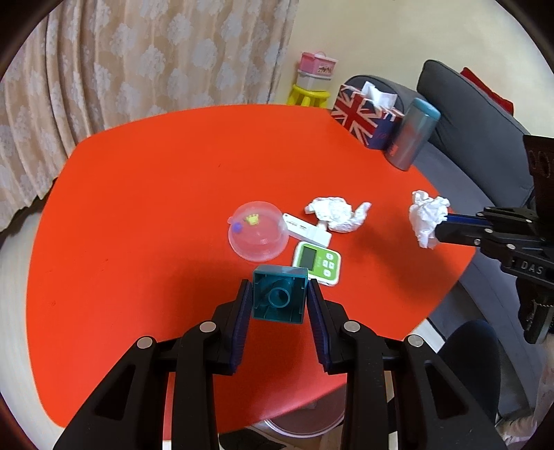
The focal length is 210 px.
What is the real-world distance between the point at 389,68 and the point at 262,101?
91.4 cm

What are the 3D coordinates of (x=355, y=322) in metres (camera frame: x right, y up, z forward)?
(0.031, -0.036, 0.078)

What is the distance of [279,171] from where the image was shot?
0.29 meters

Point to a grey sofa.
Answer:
(484,138)

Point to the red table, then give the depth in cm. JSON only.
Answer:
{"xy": [155, 179], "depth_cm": 24.4}

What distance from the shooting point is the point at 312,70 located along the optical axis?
109.2 centimetres

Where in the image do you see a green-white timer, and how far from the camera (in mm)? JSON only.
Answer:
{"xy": [319, 263], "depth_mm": 208}

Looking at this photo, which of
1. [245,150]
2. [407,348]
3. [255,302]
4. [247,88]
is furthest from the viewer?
[247,88]

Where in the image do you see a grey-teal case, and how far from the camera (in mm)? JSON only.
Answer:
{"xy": [413, 135], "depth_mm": 325}

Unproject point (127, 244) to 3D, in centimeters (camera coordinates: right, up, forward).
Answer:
(-16.0, -1.1, 18.3)

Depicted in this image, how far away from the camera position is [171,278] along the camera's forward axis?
0.18 m

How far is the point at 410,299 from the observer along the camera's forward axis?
208mm

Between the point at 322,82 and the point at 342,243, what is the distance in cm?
148.9

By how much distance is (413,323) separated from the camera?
190 millimetres

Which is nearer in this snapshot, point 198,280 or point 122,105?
point 198,280

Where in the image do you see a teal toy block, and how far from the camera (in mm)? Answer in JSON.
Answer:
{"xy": [279, 294], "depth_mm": 119}

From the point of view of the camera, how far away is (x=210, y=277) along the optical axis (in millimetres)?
186

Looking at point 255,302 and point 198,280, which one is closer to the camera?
point 255,302

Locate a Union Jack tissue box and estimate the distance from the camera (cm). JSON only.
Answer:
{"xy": [367, 117], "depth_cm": 37.6}

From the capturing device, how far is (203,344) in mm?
67

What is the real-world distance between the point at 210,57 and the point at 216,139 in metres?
0.88

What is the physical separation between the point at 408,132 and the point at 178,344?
46.4 centimetres

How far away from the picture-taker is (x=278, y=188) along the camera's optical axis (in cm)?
27.3
